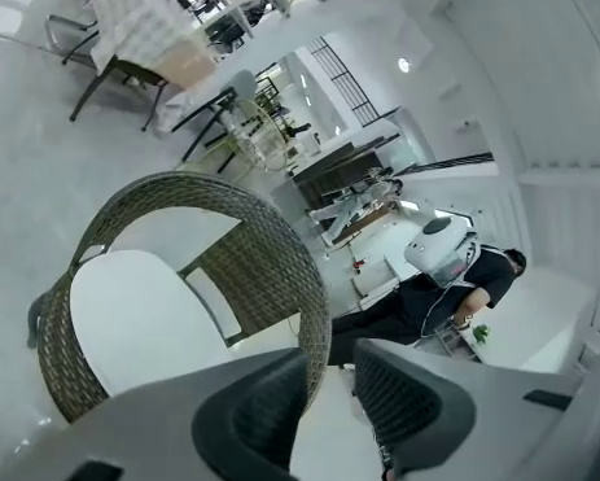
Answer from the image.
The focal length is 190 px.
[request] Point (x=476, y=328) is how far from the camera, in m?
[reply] 1.32 meters
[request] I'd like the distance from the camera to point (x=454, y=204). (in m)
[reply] 2.79 meters
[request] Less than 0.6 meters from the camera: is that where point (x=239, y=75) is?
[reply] no
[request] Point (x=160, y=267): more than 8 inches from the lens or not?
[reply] yes
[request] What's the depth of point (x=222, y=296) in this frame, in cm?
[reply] 47 centimeters
